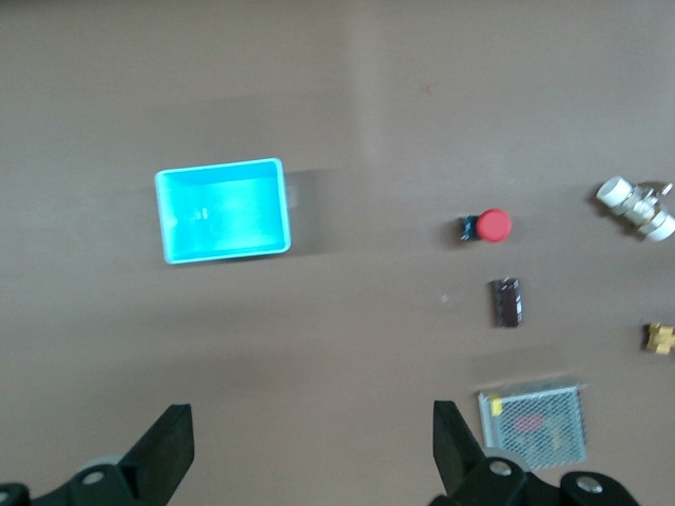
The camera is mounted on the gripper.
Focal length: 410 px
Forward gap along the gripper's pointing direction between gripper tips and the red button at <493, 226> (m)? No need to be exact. 0.31 m
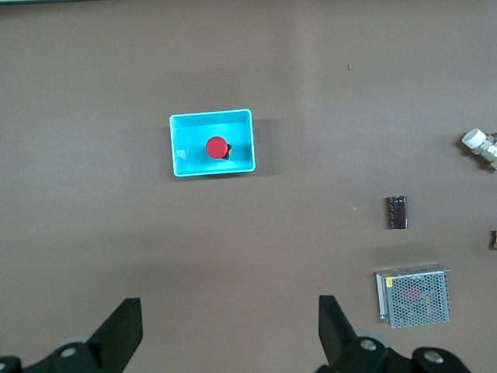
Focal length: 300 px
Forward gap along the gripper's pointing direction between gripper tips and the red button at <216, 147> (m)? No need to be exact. 0.36 m
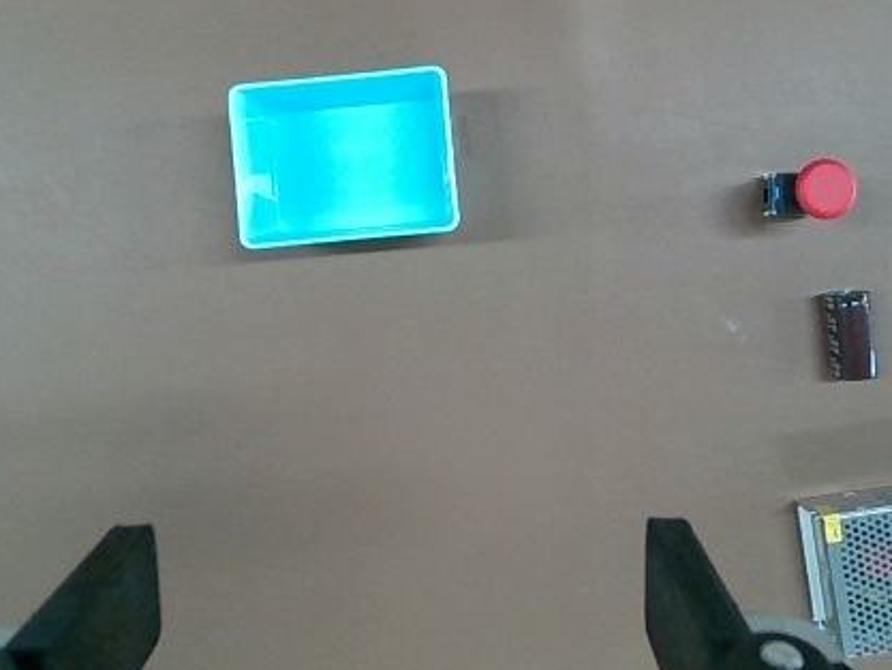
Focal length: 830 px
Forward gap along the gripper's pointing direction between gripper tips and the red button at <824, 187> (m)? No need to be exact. 0.37 m
